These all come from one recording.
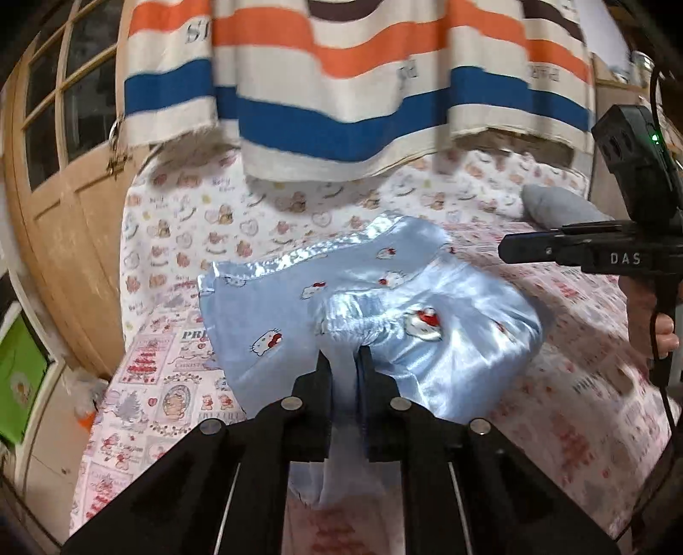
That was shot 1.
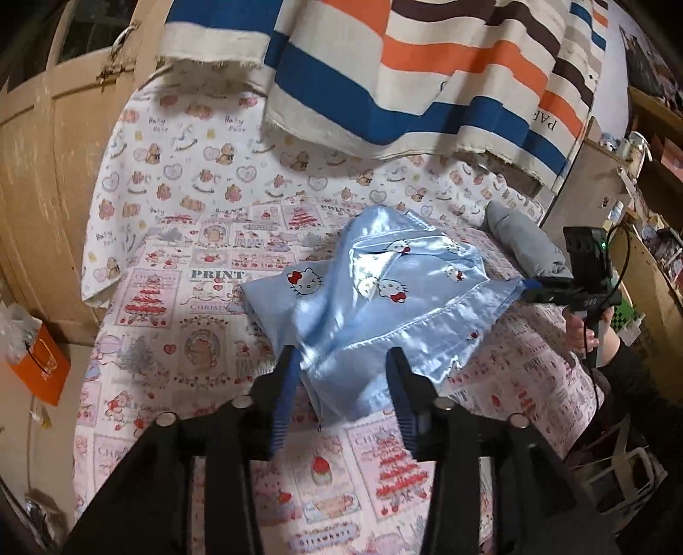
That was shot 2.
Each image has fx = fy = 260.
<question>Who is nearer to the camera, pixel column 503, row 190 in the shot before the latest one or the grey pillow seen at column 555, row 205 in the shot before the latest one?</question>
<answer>The grey pillow seen at column 555, row 205 in the shot before the latest one.</answer>
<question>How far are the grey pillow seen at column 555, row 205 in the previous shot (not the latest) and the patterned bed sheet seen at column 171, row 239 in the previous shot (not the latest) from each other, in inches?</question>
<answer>Roughly 29.6 inches.</answer>
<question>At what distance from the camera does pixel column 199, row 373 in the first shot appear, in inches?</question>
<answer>Roughly 7.9 inches.</answer>
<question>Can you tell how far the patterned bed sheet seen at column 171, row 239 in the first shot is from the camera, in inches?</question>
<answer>Roughly 16.2 inches.</answer>
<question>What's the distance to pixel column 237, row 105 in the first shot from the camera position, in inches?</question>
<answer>Roughly 11.1 inches.</answer>
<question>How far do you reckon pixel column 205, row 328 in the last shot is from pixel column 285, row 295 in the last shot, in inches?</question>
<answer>Roughly 2.9 inches.</answer>
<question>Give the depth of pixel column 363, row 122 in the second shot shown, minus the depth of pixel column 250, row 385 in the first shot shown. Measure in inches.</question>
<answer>5.2 inches.</answer>
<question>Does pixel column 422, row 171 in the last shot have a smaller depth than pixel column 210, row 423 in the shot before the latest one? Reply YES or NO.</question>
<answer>NO.</answer>
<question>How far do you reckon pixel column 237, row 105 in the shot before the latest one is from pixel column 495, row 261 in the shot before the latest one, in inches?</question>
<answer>Roughly 17.0 inches.</answer>
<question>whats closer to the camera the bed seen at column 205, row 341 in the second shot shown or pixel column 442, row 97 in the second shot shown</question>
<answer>The bed seen at column 205, row 341 in the second shot shown.</answer>
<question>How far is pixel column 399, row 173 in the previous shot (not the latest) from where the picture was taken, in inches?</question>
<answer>Roughly 16.3 inches.</answer>
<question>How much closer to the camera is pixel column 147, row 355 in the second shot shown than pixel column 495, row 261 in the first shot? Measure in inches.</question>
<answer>7.2 inches.</answer>
